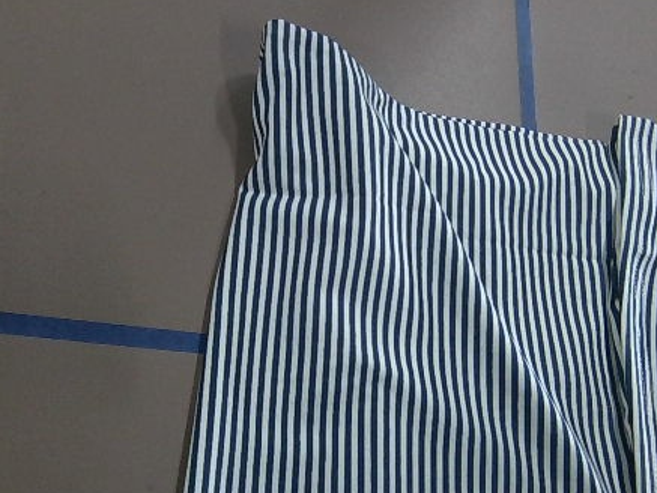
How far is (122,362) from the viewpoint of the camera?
31.5 centimetres

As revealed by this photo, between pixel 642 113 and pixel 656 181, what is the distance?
0.06 metres

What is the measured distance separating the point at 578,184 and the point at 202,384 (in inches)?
9.54

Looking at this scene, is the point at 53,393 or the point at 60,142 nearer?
the point at 53,393

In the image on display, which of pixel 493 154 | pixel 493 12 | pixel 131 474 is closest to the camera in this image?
pixel 131 474

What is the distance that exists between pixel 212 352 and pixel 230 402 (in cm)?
2.5

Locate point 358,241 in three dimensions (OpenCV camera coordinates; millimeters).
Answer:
(15, -3, 354)

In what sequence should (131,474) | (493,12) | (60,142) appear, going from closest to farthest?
1. (131,474)
2. (60,142)
3. (493,12)

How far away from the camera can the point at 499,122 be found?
422 millimetres

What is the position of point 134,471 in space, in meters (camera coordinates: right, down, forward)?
(-0.085, 0.099, 0.300)

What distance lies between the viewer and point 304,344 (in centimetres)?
33.6

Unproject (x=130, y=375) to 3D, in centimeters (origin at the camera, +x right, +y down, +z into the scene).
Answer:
(-9.1, 5.9, 31.4)

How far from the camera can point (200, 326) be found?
0.33m

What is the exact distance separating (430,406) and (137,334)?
0.478 feet

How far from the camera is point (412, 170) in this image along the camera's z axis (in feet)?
1.22

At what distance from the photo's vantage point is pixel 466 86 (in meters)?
0.42

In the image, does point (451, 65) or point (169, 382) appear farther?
point (451, 65)

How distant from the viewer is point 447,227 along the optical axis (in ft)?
1.20

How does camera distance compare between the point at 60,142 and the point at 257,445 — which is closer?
the point at 257,445

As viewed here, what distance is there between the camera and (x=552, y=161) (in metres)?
0.41

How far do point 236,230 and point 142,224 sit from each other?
0.152ft

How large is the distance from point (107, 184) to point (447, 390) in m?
0.20

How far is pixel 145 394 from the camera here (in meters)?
0.31
